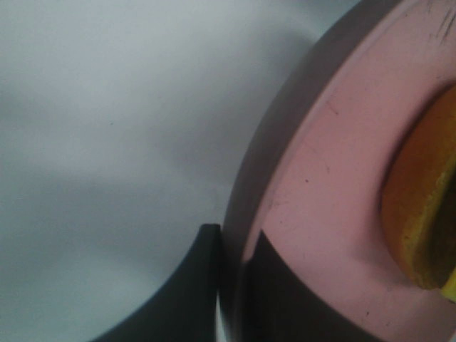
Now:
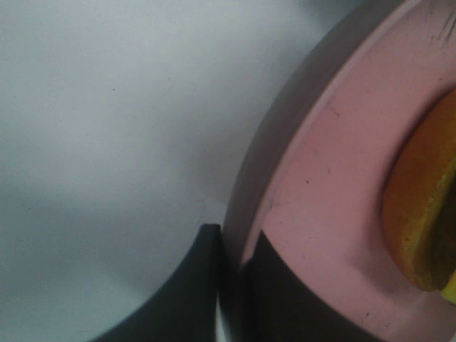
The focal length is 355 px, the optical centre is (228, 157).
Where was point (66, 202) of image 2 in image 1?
[97, 231]
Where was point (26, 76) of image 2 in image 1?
[30, 143]
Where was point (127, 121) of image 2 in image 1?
[128, 150]
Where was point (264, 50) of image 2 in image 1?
[239, 42]
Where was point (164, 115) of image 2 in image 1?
[160, 134]
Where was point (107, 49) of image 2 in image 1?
[92, 95]
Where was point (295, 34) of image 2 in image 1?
[266, 16]
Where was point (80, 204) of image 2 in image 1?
[109, 229]
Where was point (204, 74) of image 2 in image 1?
[187, 85]
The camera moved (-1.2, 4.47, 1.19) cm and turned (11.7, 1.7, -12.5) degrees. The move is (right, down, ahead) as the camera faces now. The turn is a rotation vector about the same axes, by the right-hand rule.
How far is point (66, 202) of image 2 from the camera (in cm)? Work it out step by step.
In image 1: (97, 231)
Lens distortion: small
With the camera's turn undone = (97, 231) rotated by (-11.7, -1.7, 12.5) degrees = (55, 277)
Parallax in y = 277 − 202 = 75 px
Pixels from centre = 277 − 157 = 120 px
Depth = (focal length × move down − pixels from centre × move ahead) / parallax = (355 × 4.47 − 120 × 1.19) / 75 = (1586.85 − 142.8) / 75 = 1444.05 / 75 = 19.3 cm
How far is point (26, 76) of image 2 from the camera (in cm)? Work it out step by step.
In image 1: (30, 143)
Lens distortion: small
With the camera's turn undone = (30, 143) rotated by (-11.7, -1.7, 12.5) degrees = (16, 171)
Parallax in y = 171 − 76 = 95 px
Pixels from centre = 171 − 157 = 14 px
Depth = (focal length × move down − pixels from centre × move ahead) / parallax = (355 × 4.47 − 14 × 1.19) / 95 = (1586.85 − 16.66) / 95 = 1570.19 / 95 = 16.5 cm
